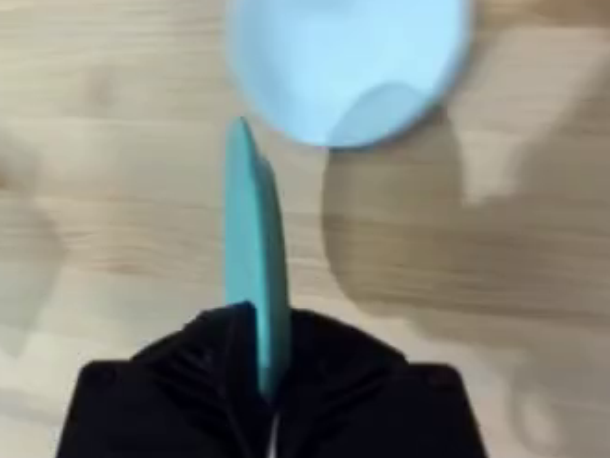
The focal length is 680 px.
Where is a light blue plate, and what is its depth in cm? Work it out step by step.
Pixel: (352, 21)
Opposite edges: (228, 50), (466, 50)
Size in the image = 466 - 228 = 238 px
Real size ≈ 11.6 cm
Distance from the camera = focal length * real size / size in the image = 680 * 11.6 / 238 = 33.1 cm
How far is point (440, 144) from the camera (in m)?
0.33
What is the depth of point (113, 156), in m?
0.39
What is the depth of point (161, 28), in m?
0.36
